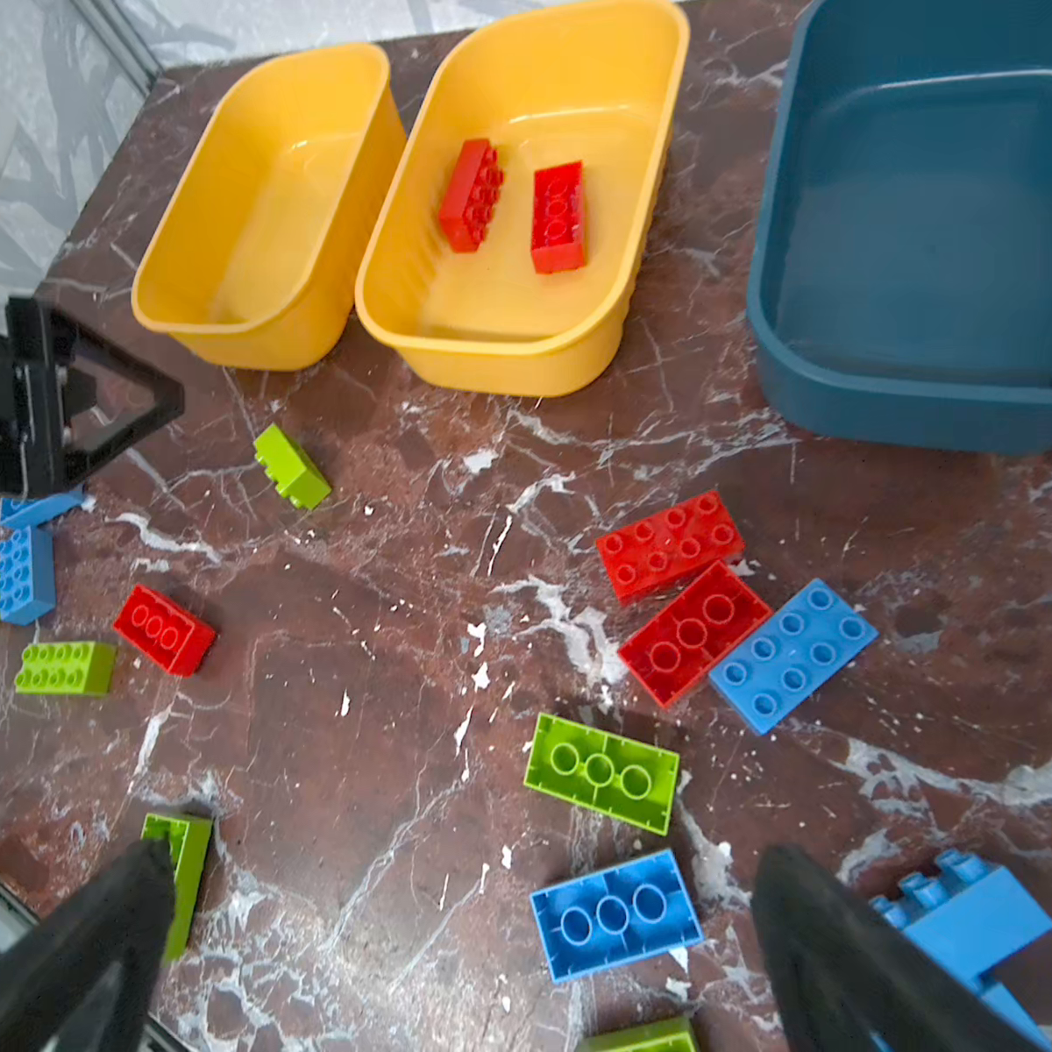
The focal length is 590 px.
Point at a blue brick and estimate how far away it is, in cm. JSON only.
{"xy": [619, 914], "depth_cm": 25.4}
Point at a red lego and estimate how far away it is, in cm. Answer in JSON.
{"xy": [718, 611], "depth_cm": 28.1}
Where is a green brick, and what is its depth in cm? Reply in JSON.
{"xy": [607, 772], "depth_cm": 27.1}
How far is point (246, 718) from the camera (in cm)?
36.4
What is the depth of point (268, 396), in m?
0.449
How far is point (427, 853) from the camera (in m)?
0.302
